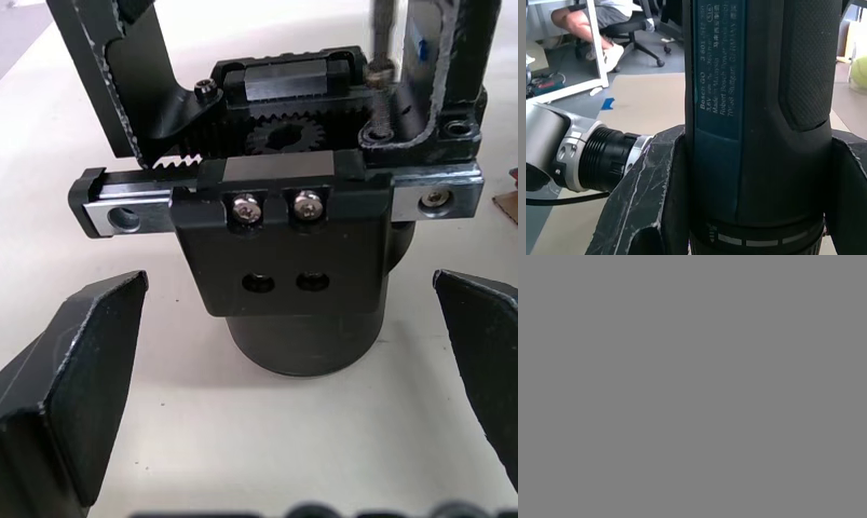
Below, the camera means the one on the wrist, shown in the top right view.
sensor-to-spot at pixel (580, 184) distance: 305 mm
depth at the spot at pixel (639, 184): 67 mm
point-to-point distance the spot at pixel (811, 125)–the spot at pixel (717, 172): 24 mm
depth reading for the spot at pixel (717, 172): 75 mm
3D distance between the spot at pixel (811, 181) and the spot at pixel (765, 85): 28 mm
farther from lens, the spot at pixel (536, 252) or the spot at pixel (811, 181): The spot at pixel (536, 252)
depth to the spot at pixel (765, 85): 64 mm
